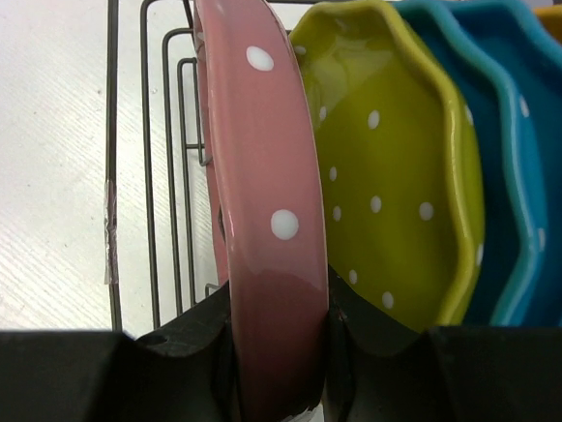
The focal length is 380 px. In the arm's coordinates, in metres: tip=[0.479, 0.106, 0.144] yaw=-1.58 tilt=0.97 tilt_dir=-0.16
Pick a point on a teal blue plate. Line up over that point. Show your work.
Teal blue plate: at (507, 161)
Spot straight below the gripper: (251, 262)
Error right in the picture: about 0.059 m
Error up in the picture: about 0.034 m
Picture right, in the arm's axes = (cos(yaw), sin(yaw)) = (cos(-1.58), sin(-1.58)) = (-0.009, -1.000)
Picture up, in the arm's axes = (-sin(yaw), cos(yaw)) = (1.000, -0.009)
Move = error right * picture right + error up * picture up = 0.059 * (-0.009, -1.000) + 0.034 * (1.000, -0.009) = (0.033, -0.059) m
Target = tip + move = (0.479, 0.106) + (0.033, -0.059) = (0.512, 0.047) m
Length of the move = sqrt(0.033^2 + (-0.059)^2) = 0.068 m
Lined up before the move (within 0.02 m)? 0.068 >= 0.02, so no
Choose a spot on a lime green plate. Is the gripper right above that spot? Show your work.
Lime green plate: at (396, 179)
Spot straight below the gripper: (251, 262)
Error right in the picture: about 0.038 m
Error up in the picture: about 0.033 m
Picture right, in the arm's axes = (cos(yaw), sin(yaw)) = (cos(-1.58), sin(-1.58)) = (-0.009, -1.000)
Picture up, in the arm's axes = (-sin(yaw), cos(yaw)) = (1.000, -0.009)
Move = error right * picture right + error up * picture up = 0.038 * (-0.009, -1.000) + 0.033 * (1.000, -0.009) = (0.033, -0.038) m
Target = tip + move = (0.479, 0.106) + (0.033, -0.038) = (0.512, 0.068) m
Length of the move = sqrt(0.033^2 + (-0.038)^2) = 0.050 m
Lined up (within 0.02 m)? 0.050 >= 0.02, so no
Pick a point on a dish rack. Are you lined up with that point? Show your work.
Dish rack: at (169, 130)
Spot straight below the gripper: (251, 262)
Error right in the picture: about -0.060 m
Error up in the picture: about 0.097 m
Picture right, in the arm's axes = (cos(yaw), sin(yaw)) = (cos(-1.58), sin(-1.58)) = (-0.009, -1.000)
Picture up, in the arm's axes = (-sin(yaw), cos(yaw)) = (1.000, -0.009)
Move = error right * picture right + error up * picture up = -0.060 * (-0.009, -1.000) + 0.097 * (1.000, -0.009) = (0.098, 0.059) m
Target = tip + move = (0.479, 0.106) + (0.098, 0.059) = (0.577, 0.165) m
Length of the move = sqrt(0.098^2 + 0.059^2) = 0.114 m
Lined up (within 0.02 m)? 0.114 >= 0.02, so no
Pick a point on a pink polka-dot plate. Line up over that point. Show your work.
Pink polka-dot plate: at (266, 179)
Spot straight below the gripper: (251, 262)
Error right in the picture: about -0.016 m, ignoring height (the point only appears right of the landing spot because of the viewpoint)
Error up in the picture: about 0.023 m
Picture right, in the arm's axes = (cos(yaw), sin(yaw)) = (cos(-1.58), sin(-1.58)) = (-0.009, -1.000)
Picture up, in the arm's axes = (-sin(yaw), cos(yaw)) = (1.000, -0.009)
Move = error right * picture right + error up * picture up = -0.016 * (-0.009, -1.000) + 0.023 * (1.000, -0.009) = (0.023, 0.016) m
Target = tip + move = (0.479, 0.106) + (0.023, 0.016) = (0.502, 0.122) m
Length of the move = sqrt(0.023^2 + 0.016^2) = 0.028 m
Lined up before the move (within 0.02 m)? 0.028 >= 0.02, so no
